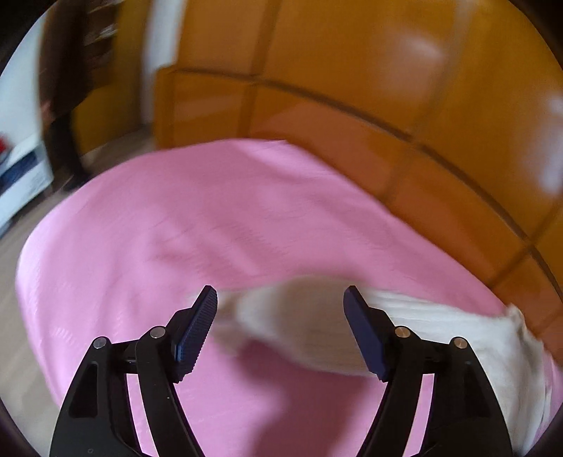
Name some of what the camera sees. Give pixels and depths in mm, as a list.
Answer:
- pink sheet [211, 218]: 295 mm

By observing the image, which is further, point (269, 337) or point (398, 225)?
point (398, 225)

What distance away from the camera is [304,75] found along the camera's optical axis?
0.38 metres

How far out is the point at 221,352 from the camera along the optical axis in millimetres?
177

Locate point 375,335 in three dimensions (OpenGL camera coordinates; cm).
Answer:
(4.0, -4.3, -7.8)

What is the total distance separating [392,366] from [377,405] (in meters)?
0.17

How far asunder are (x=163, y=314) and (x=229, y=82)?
58.3 cm

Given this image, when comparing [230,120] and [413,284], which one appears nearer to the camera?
[413,284]

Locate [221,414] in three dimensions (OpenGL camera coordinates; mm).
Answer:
(-51, -158, -134)

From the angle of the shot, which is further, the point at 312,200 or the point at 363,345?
the point at 312,200

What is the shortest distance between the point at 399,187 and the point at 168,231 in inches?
17.50

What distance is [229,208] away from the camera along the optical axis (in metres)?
0.32

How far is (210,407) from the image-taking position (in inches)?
5.38

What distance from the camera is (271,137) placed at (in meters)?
0.52

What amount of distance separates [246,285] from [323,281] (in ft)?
0.31

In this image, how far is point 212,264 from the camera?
24.4cm

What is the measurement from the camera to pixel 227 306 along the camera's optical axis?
21.2cm

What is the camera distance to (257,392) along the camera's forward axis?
157 mm
